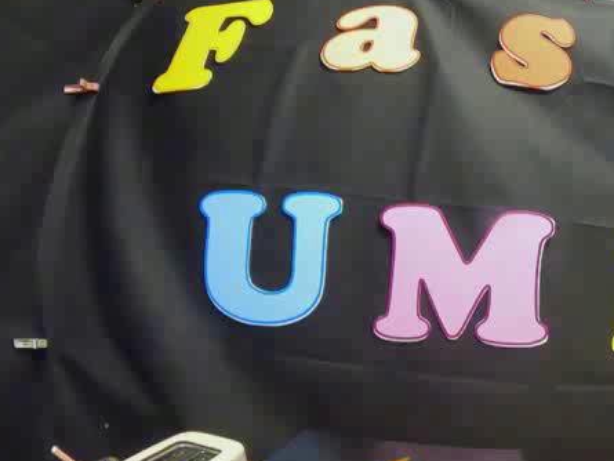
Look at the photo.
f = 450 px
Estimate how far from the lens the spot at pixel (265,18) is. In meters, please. 1.09 meters.
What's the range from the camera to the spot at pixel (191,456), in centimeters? 56 centimeters.
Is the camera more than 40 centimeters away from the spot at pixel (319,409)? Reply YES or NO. YES.
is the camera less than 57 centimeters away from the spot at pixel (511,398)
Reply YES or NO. NO.
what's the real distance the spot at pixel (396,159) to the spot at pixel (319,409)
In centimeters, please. 61 centimeters.
